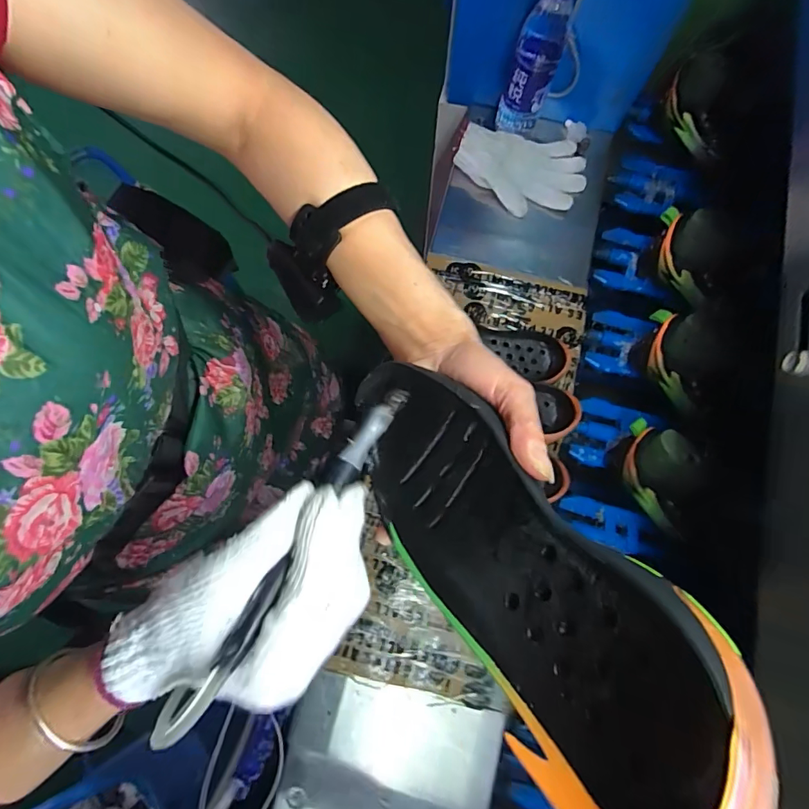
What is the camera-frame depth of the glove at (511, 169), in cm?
70.2
